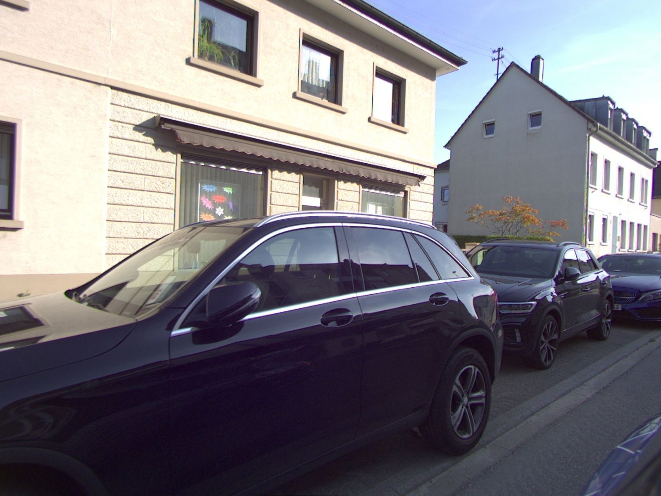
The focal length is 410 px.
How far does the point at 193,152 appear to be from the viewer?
7.78 m

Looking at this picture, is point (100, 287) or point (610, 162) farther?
point (610, 162)

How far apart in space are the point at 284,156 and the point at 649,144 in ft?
110

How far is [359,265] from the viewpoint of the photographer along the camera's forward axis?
2508mm

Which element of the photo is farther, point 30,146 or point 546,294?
point 30,146

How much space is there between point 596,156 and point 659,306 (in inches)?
762

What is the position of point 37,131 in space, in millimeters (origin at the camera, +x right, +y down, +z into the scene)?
(-4494, -1716, 5962)

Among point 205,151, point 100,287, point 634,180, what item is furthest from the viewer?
point 634,180

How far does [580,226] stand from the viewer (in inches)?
907

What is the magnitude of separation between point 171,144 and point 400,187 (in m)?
6.92

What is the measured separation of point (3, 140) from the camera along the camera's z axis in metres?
6.03

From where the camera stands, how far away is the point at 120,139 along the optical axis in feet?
22.3

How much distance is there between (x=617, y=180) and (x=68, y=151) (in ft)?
97.5

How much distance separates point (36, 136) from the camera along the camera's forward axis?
5.97 m

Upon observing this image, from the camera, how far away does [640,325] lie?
8.42 m

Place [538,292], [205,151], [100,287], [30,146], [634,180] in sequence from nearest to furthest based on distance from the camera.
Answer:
[100,287]
[538,292]
[30,146]
[205,151]
[634,180]

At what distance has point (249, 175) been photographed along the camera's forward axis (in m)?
9.29

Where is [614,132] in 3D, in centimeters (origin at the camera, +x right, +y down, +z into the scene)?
(1608, -636, 2455)

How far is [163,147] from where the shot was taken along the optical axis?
7317mm

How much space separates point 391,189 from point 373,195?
0.59m

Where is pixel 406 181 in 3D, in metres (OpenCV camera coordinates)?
(2.14, -1.83, 11.88)

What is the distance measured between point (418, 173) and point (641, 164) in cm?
2624
